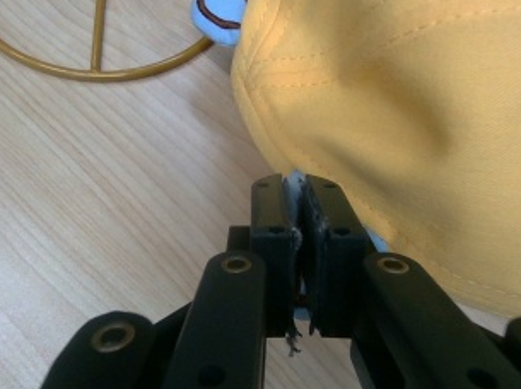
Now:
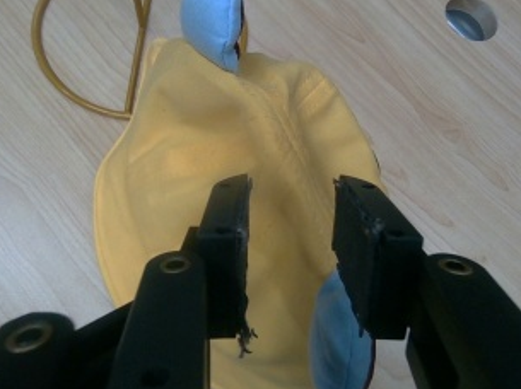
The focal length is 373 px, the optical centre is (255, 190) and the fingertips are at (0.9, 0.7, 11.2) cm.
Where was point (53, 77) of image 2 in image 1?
out of view
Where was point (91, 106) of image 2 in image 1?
[43, 65]
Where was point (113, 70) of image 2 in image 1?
[70, 21]
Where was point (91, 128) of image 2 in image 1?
[46, 94]
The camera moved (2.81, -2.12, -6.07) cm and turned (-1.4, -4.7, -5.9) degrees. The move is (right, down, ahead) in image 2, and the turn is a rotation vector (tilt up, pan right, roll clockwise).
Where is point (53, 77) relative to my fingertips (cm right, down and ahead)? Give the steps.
Match in image 1: out of view, so can't triangulate
Depth ≈ 26.4 cm
Right of the camera = (x − centre x) × depth ÷ focal length = (53 − 255) × 26.4 ÷ 373 = -14.3 cm
Down from the camera = (y − centre y) × depth ÷ focal length = (77 − 190) × 26.4 ÷ 373 = -8.0 cm
From the fingertips = (right, down, depth) − fingertips = (-14.3, -8.0, 26.4) − (0.9, 0.7, 11.2) = (-15.2, -8.7, 15.2) cm
Between the fingers? no
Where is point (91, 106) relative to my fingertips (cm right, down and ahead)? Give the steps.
Match in image 1: (43, 65)
Lens distortion: small
Without the rotation = (43, 65) rotated by (1.4, 4.7, 5.9) degrees = (94, 41)
Parallax in y = 41 − 106 = -65 px
Pixels from centre = 41 − 190 = -149 px
Depth = (focal length × move down − pixels from centre × move ahead) ÷ parallax = (373 × (-2.12) − (-149) × (-6.07)) ÷ (-65) = (-790.76 − 904.43) ÷ (-65) = -1695.19 ÷ (-65) = 26.1 cm
Right of the camera = (x − centre x) × depth ÷ focal length = (91 − 255) × 26.1 ÷ 373 = -11.5 cm
Down from the camera = (y − centre y) × depth ÷ focal length = (106 − 190) × 26.1 ÷ 373 = -5.9 cm
From the fingertips = (right, down, depth) − fingertips = (-11.5, -5.9, 26.1) − (0.9, 0.7, 11.2) = (-12.4, -6.6, 14.9) cm
Between the fingers? no
